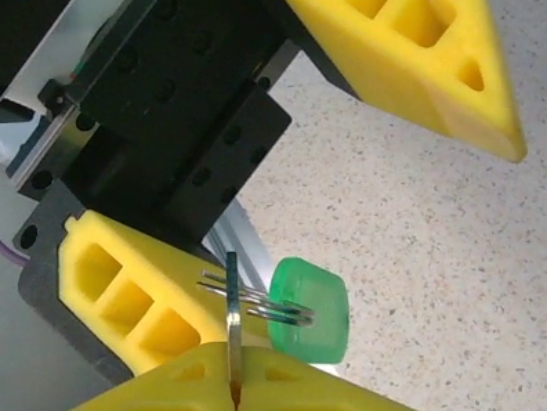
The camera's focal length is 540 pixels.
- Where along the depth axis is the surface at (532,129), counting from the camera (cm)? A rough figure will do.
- 42 cm
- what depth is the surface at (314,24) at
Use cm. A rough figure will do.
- 12 cm
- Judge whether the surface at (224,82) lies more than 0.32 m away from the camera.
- No
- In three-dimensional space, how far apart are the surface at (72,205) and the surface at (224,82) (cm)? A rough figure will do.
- 6 cm
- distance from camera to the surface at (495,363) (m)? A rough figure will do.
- 0.39 m
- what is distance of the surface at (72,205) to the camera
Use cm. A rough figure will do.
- 12 cm
